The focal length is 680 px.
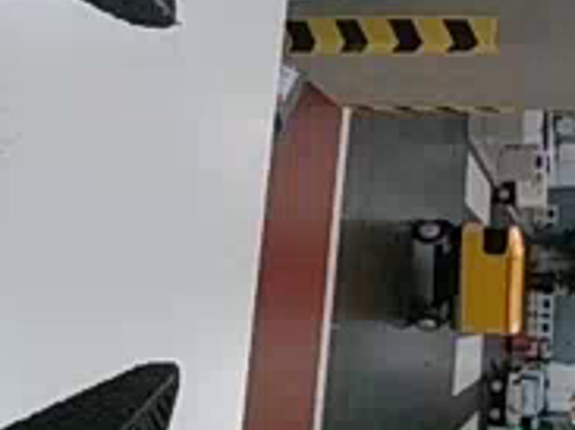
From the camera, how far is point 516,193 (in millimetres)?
9418

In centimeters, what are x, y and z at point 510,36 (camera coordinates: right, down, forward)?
(71.7, -58.3, 210.5)

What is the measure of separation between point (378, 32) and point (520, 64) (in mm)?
509

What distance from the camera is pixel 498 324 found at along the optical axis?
171.65 inches

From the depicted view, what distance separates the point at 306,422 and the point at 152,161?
2679mm

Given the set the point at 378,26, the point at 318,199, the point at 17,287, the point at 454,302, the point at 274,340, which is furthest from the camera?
the point at 454,302

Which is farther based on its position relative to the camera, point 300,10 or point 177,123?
point 300,10

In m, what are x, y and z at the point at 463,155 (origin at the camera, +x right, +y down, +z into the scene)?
(1.705, -0.580, 6.459)

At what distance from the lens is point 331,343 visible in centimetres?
326.2

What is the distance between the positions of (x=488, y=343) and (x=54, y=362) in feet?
28.782

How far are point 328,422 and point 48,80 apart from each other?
10.124 feet

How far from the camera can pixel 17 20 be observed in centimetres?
37.3

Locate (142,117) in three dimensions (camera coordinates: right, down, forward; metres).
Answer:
(-0.089, -0.063, 0.467)

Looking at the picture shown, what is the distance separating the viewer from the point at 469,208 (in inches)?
277.22

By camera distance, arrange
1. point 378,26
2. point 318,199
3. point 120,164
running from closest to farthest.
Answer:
point 120,164
point 378,26
point 318,199

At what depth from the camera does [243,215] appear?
23.59 inches

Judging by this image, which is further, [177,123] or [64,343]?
[177,123]

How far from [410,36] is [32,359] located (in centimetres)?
205.9

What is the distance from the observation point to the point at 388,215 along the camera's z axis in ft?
13.307

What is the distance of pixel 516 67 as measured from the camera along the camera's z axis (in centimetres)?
230.8

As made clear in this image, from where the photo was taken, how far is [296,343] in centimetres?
287.7

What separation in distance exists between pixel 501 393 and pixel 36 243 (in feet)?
30.980

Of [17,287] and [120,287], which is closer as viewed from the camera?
[17,287]
